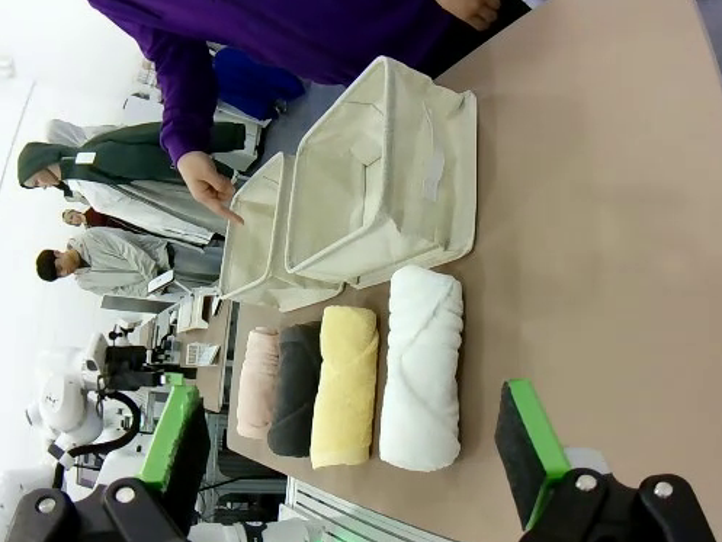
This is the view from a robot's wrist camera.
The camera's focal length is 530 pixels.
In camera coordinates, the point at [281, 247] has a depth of 78.8 cm.
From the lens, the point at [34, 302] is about 464.4 cm away.
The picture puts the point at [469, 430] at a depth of 53.6 cm.
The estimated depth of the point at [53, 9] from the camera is 387.4 cm.
